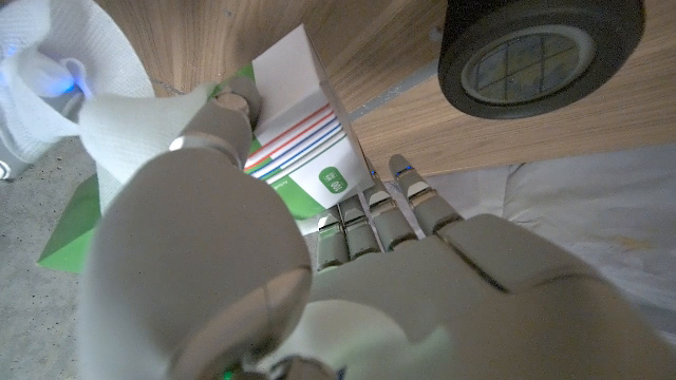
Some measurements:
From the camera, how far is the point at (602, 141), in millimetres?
It's 298 millimetres away.
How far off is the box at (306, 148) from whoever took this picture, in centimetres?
11.3 centimetres from the camera.
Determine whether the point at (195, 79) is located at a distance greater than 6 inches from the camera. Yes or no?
yes
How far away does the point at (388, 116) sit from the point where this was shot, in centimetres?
Maybe 36.2 centimetres.
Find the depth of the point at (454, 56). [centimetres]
The camera is 12.1 centimetres from the point at (454, 56).
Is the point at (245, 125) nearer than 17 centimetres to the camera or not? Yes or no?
yes
